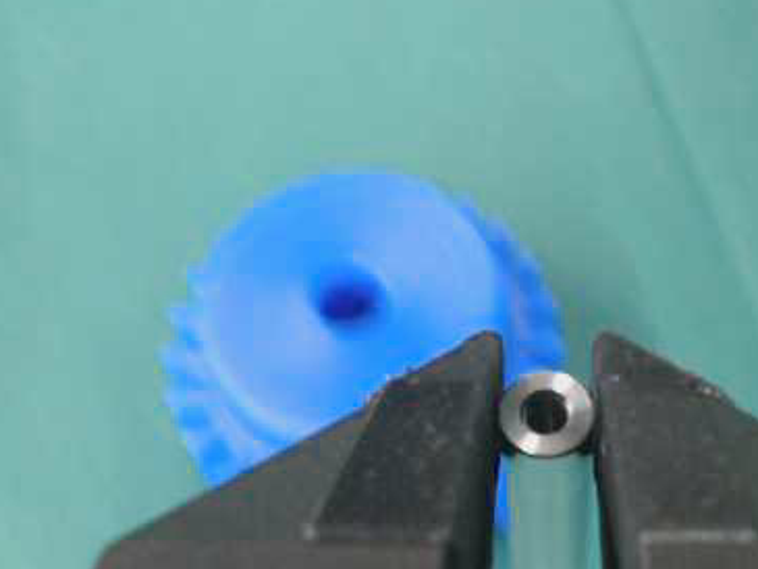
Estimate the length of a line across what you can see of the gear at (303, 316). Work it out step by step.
True size ≈ 7.6 cm
Edge pixels: (164, 364), (520, 243)
Apparent size = √((520 − 164)² + (364 − 243)²) = 376 px
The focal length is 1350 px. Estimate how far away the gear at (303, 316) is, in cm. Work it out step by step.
Depth = focal length × true size / apparent size = 1350 × 7.6 / 376 = 27.3 cm
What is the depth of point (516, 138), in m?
0.334
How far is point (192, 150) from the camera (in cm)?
33.5
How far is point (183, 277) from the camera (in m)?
0.315
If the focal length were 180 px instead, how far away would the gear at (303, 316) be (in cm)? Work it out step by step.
Depth = focal length × true size / apparent size = 180 × 7.6 / 376 = 3.6 cm
